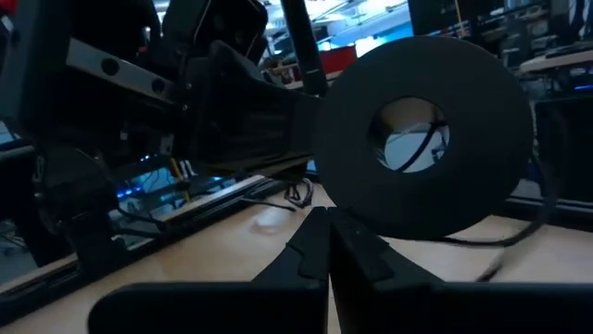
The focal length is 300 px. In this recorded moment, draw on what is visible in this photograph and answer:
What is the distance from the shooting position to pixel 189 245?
0.462 metres

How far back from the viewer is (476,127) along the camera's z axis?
0.302 feet

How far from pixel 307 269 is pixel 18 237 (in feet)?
3.102

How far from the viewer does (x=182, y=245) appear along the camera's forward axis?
1.538 ft

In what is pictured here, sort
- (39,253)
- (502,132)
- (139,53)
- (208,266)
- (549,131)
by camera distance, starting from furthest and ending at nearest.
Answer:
(549,131)
(39,253)
(208,266)
(139,53)
(502,132)

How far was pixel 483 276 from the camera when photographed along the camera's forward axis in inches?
9.71

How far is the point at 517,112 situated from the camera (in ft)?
0.290

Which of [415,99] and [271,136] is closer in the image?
[415,99]

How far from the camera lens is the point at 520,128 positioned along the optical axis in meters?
0.088

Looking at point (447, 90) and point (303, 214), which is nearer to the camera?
point (447, 90)

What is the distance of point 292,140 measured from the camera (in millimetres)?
144

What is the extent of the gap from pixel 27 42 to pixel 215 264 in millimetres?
329

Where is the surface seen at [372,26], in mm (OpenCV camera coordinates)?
(851, -1635, 3456)

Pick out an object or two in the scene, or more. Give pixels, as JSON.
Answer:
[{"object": "black disc", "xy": [421, 139]}]

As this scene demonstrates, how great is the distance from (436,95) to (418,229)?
43mm

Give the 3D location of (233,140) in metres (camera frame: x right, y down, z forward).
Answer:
(-0.032, -0.014, 0.149)

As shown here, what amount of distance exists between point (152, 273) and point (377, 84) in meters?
0.413

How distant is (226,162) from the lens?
14.6 cm
